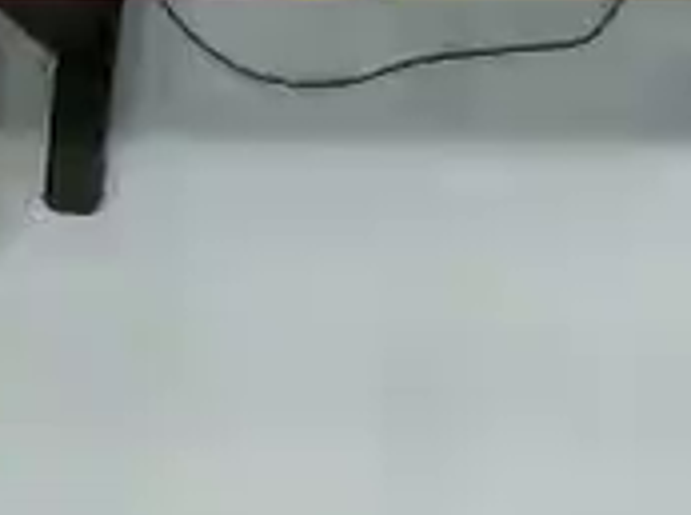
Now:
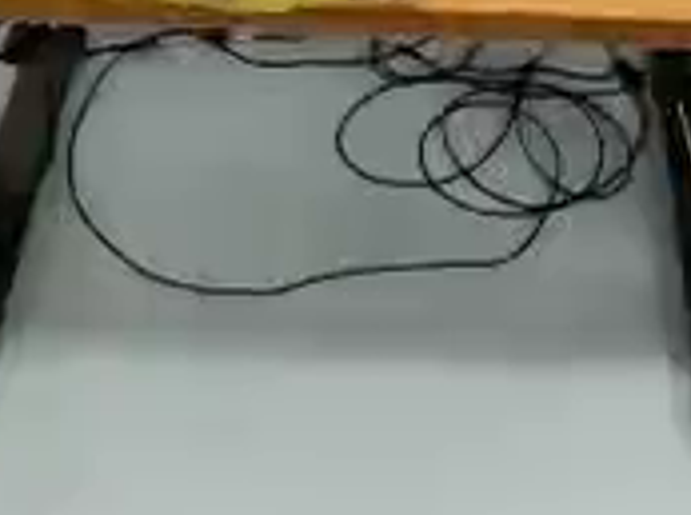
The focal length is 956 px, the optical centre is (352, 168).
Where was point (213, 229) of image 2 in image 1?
[293, 21]
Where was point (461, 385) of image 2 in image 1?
[533, 169]
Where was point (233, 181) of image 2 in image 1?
out of view
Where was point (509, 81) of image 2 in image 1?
out of view
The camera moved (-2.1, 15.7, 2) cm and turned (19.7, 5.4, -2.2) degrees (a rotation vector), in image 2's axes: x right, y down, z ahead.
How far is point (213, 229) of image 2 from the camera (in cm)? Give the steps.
Match in image 1: (293, 21)
Lens distortion: small
Corrected for the turn = (293, 21) rotated by (-19.7, -5.4, 2.2) degrees = (200, 349)
Shift in y = 349 - 229 = 120 px
Pixels from centre = 349 - 168 = 181 px
Depth = (focal length * move down - pixels from centre * move ahead) / shift = (956 * 15.7 - 181 * 2) / 120 = (15009.2 - 362) / 120 = 14647.2 / 120 = 122.1 cm
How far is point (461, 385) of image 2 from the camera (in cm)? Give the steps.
Match in image 1: (533, 169)
Lens distortion: small
Corrected for the turn = (533, 169) rotated by (-19.7, -5.4, 2.2) degrees = (442, 515)
Shift in y = 515 - 385 = 130 px
Pixels from centre = 515 - 168 = 347 px
Depth = (focal length * move down - pixels from centre * move ahead) / shift = (956 * 15.7 - 347 * 2) / 130 = (15009.2 - 694) / 130 = 14315.2 / 130 = 110.1 cm
